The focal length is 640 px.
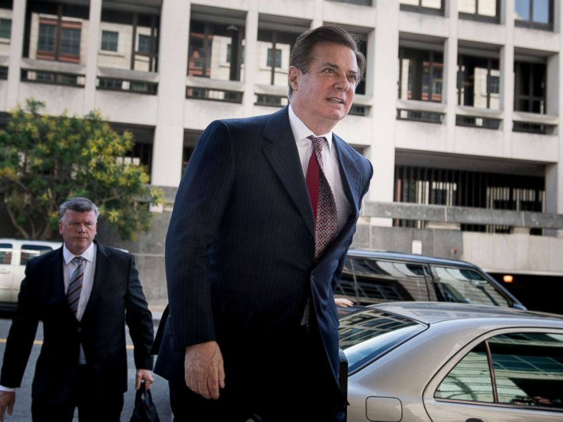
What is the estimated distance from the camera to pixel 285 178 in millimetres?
2258

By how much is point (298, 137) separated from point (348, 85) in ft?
0.91

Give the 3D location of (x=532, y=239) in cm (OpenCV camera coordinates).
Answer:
(885, 101, 2279)

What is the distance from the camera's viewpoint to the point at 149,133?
23.4m

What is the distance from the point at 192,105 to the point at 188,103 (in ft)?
0.46

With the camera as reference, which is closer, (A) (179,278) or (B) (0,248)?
(A) (179,278)

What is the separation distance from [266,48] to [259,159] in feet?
73.0

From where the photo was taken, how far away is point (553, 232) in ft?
77.3

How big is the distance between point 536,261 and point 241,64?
12.7 m

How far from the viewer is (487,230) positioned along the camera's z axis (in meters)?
25.6

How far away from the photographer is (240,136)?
229cm

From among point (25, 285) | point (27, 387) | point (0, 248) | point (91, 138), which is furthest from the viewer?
point (91, 138)

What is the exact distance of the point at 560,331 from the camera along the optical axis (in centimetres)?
395

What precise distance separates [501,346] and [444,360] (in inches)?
16.3

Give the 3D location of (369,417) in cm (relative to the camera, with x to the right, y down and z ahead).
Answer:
(45, 107, 332)

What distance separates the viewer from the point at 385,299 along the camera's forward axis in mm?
7670

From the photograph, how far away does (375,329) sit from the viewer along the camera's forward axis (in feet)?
13.4

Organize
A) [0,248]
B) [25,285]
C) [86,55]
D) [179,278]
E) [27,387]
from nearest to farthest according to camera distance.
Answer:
[179,278]
[25,285]
[27,387]
[0,248]
[86,55]

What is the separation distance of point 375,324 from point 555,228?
20.8 meters

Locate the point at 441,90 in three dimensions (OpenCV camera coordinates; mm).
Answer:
(6399, -4840, 25870)

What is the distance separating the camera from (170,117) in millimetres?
21265

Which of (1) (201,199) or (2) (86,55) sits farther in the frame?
(2) (86,55)

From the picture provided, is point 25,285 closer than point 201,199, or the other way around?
point 201,199
